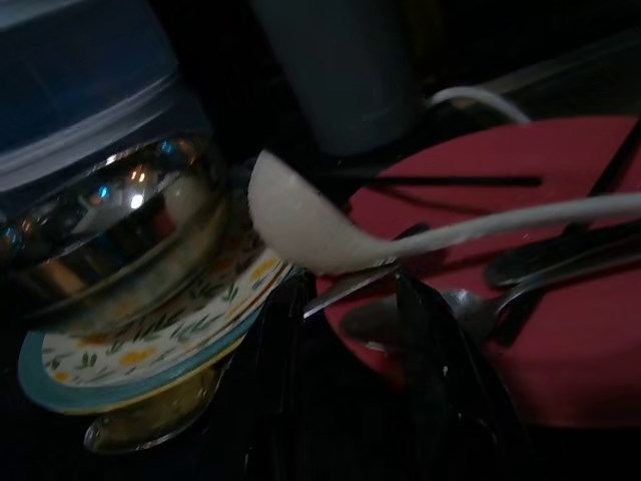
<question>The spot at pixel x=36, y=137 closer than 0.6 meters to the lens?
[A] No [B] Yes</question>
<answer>B</answer>
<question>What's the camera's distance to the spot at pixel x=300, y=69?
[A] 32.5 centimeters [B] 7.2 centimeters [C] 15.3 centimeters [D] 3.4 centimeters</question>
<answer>A</answer>
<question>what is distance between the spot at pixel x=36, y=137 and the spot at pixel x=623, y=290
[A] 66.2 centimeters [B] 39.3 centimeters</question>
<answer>B</answer>
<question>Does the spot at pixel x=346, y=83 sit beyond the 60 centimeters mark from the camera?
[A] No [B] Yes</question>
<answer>A</answer>
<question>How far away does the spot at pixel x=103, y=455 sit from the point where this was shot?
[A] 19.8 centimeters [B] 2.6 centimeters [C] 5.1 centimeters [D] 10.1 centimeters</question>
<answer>A</answer>
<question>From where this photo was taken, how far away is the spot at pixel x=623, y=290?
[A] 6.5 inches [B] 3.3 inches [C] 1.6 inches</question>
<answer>A</answer>
